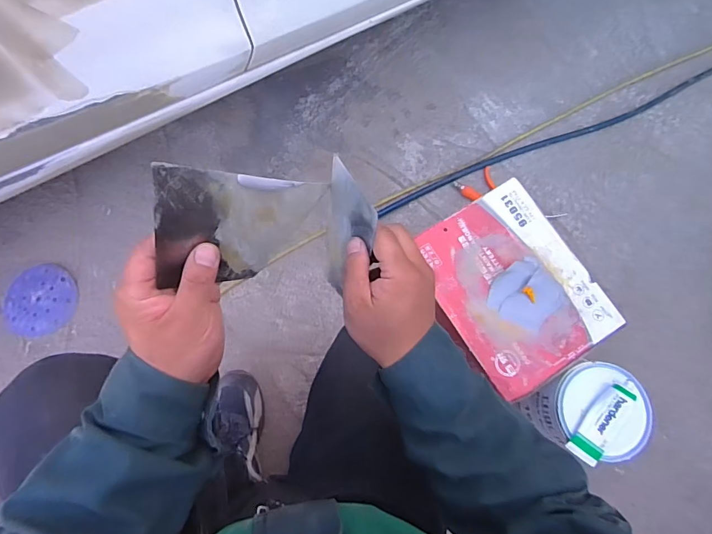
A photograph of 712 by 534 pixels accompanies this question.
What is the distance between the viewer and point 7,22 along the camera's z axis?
18.30 inches

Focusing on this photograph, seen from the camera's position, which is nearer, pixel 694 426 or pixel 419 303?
pixel 419 303

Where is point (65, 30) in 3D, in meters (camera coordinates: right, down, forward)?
(-0.338, -0.276, 0.510)

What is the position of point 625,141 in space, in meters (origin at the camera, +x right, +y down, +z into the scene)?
(0.628, -0.294, 1.007)

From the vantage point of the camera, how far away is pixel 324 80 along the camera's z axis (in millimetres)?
1036

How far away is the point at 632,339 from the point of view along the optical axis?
92.9cm

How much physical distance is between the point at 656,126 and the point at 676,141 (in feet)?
0.187

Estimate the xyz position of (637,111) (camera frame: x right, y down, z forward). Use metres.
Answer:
(0.673, -0.370, 1.027)

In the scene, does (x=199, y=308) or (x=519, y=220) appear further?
(x=519, y=220)

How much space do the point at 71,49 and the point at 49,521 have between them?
20.23 inches

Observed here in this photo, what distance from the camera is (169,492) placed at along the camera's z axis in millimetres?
345

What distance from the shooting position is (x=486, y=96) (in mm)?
1040

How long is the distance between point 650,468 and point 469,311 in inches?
20.56

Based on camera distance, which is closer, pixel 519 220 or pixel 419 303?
pixel 419 303

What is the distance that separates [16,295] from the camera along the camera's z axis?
909 millimetres

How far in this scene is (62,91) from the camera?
581 mm

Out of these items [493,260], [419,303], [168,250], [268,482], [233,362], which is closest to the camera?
[168,250]

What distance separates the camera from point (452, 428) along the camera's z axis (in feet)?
1.219

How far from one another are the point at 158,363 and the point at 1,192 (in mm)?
601

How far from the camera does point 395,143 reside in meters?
1.001

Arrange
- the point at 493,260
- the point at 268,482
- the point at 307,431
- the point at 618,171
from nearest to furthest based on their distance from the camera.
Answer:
the point at 268,482, the point at 307,431, the point at 493,260, the point at 618,171

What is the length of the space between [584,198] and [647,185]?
0.451ft

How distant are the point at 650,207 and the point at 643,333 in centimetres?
27.5
